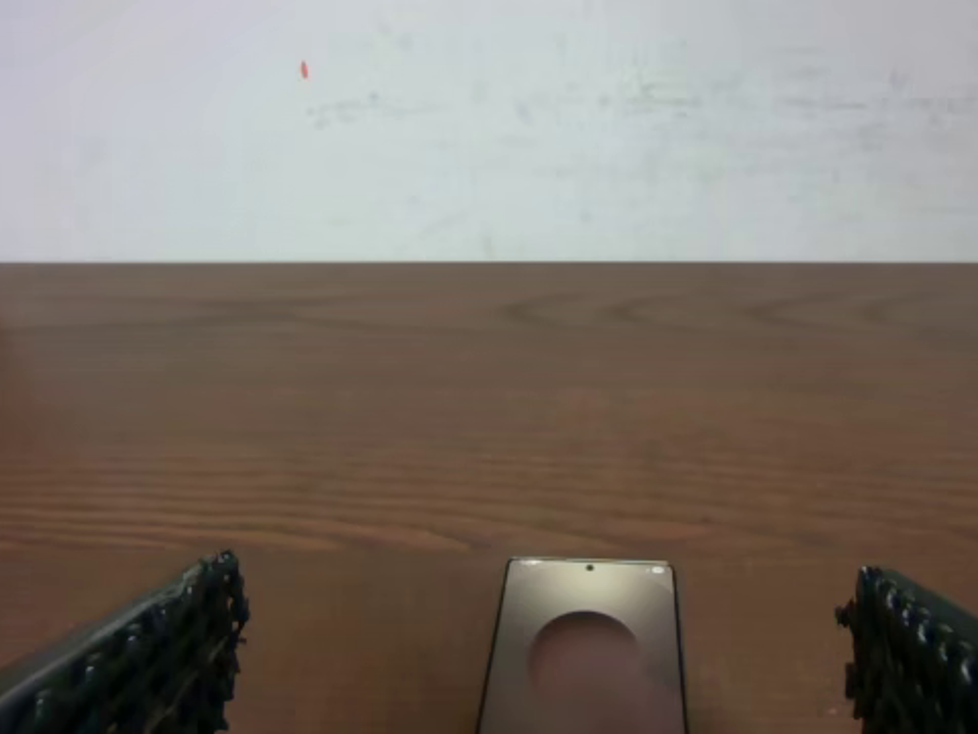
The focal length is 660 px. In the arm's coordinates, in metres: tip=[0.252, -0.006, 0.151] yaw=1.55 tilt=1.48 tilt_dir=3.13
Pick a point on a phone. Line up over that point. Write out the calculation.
Phone: at (585, 659)
Going straight down, the gripper lands: below the picture
Error right in the picture: about 0.011 m
Error up in the picture: about 0.104 m
Picture right, in the arm's axes = (cos(yaw), sin(yaw)) = (cos(1.55), sin(1.55)) = (0.021, 1.000)
Picture up, in the arm's axes = (-sin(yaw), cos(yaw)) = (-1.000, 0.021)
Move = error right * picture right + error up * picture up = 0.011 * (0.021, 1.000) + 0.104 * (-1.000, 0.021) = (-0.104, 0.013) m
Goal = tip + move = (0.252, -0.006) + (-0.104, 0.013) = (0.148, 0.007) m
Distance to move = sqrt((-0.104)^2 + 0.013^2) = 0.105 m
Lined up before the move (within 0.02 m)? 0.105 >= 0.02, so no
